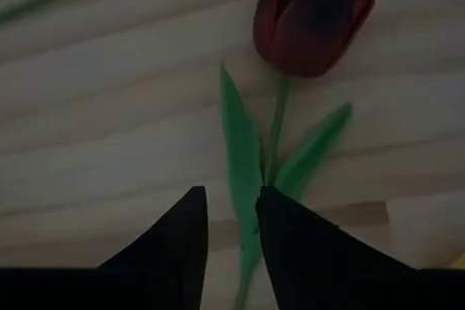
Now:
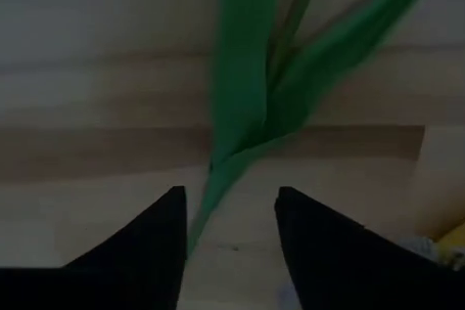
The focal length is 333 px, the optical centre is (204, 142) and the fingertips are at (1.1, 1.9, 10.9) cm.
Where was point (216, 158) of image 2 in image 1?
[243, 240]
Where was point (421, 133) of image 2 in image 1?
[384, 206]
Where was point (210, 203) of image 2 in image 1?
[246, 276]
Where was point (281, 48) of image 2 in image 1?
[270, 163]
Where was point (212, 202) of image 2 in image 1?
[247, 275]
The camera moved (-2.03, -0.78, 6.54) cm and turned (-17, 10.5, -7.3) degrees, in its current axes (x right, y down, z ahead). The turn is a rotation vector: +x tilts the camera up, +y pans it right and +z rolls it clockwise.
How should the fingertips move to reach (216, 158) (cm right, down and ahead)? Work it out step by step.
Match in image 1: (243, 240)
Lens distortion: small
With the camera's turn undone = (243, 240) rotated by (17, -10.5, 7.3) degrees = (175, 139)
Shift in x = 175 − 216 = -41 px
Pixels from centre = 175 − 204 = -29 px
Depth = (focal length × move right − pixels from centre × move ahead) ÷ shift = (333 × (-2.03) − (-29) × 6.54) ÷ (-41) = (-675.99 − (-189.66)) ÷ (-41) = -486.33 ÷ (-41) = 11.9 cm
Right of the camera = (x − centre x) × depth ÷ focal length = (216 − 204) × 11.9 ÷ 333 = 0.4 cm
Down from the camera = (y − centre y) × depth ÷ focal length = (158 − 142) × 11.9 ÷ 333 = 0.6 cm
Offset = (right, down, depth) − fingertips = (0.4, 0.6, 11.9) − (1.1, 1.9, 10.9) = (-0.7, -1.3, 1.0) cm
Would closing now pinch that exact spot? maybe
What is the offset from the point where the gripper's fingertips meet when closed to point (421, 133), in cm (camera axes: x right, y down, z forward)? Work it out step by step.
Match in image 1: (384, 206)
Lens distortion: small
With the camera's turn undone = (384, 206) rotated by (17, -10.5, 7.3) degrees = (306, 122)
Shift in x = 306 − 421 = -115 px
Pixels from centre = 306 − 204 = 102 px
Depth = (focal length × move right − pixels from centre × move ahead) ÷ shift = (333 × (-2.03) − 102 × 6.54) ÷ (-115) = (-675.99 − 667.08) ÷ (-115) = -1343.07 ÷ (-115) = 11.7 cm
Right of the camera = (x − centre x) × depth ÷ focal length = (421 − 204) × 11.7 ÷ 333 = 7.6 cm
Down from the camera = (y − centre y) × depth ÷ focal length = (133 − 142) × 11.7 ÷ 333 = -0.3 cm
Offset = (right, down, depth) − fingertips = (7.6, -0.3, 11.7) − (1.1, 1.9, 10.9) = (6.5, -2.2, 0.8) cm
Would closing now pinch that exact spot? no
